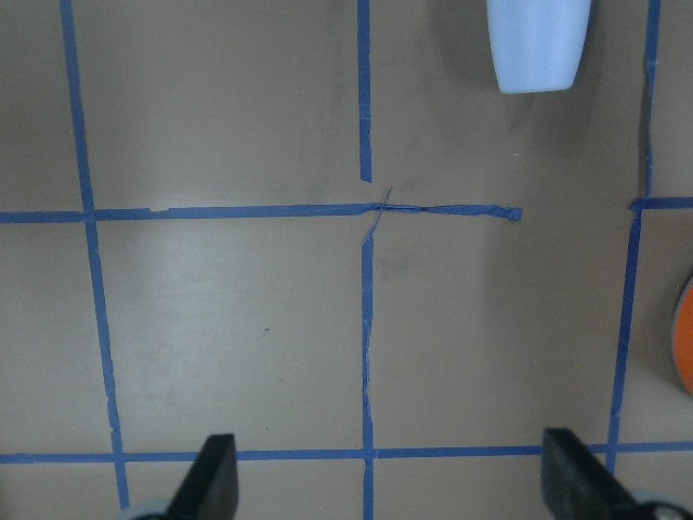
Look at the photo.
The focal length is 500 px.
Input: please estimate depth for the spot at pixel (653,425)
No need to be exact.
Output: 19 inches, roughly.
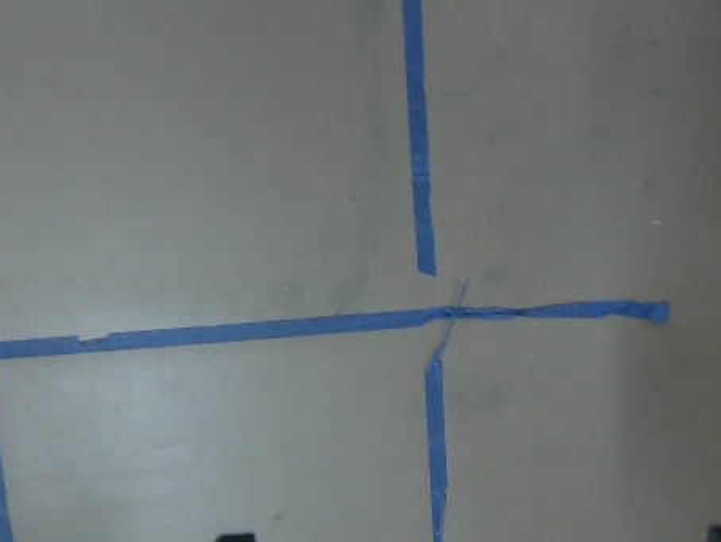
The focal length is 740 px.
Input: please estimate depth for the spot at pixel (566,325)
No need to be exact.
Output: 16 inches, roughly.
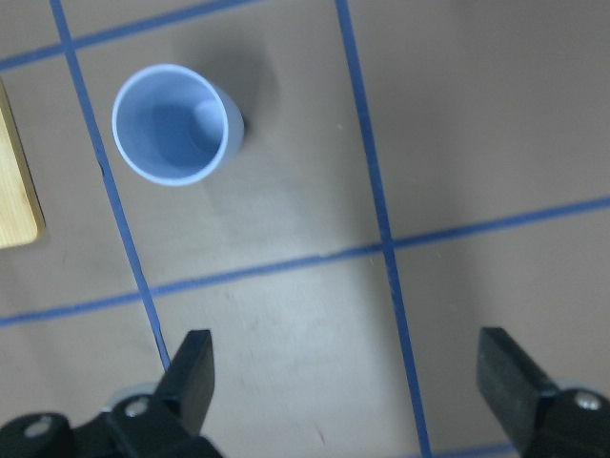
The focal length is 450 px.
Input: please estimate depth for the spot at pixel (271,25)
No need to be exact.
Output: 15 inches, roughly.
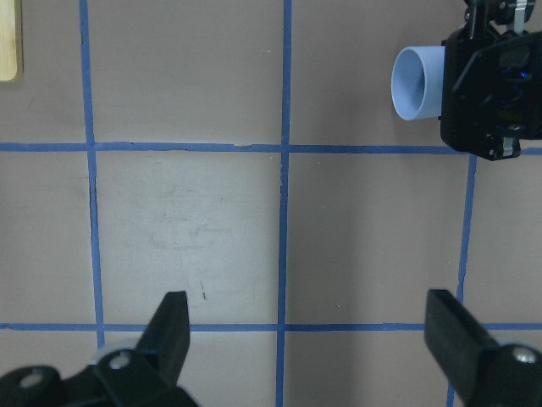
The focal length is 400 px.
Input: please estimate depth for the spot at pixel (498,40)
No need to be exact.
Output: 12 inches, roughly.
